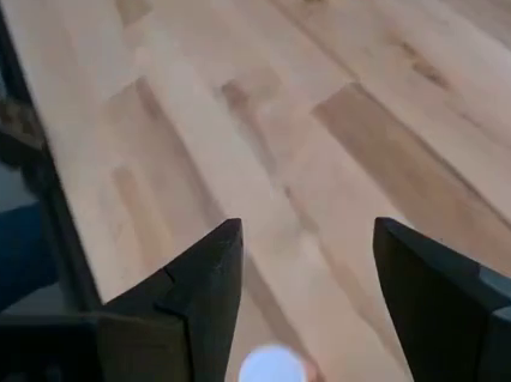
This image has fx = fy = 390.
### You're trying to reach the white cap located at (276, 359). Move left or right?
The white cap located at (276, 359)? left.

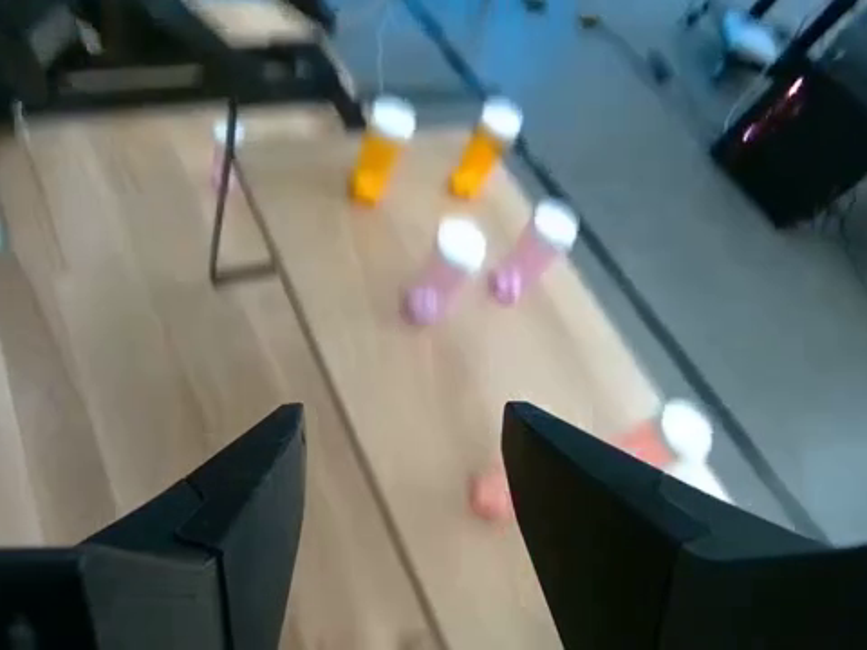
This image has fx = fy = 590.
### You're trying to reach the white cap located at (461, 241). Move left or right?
The white cap located at (461, 241)? right.

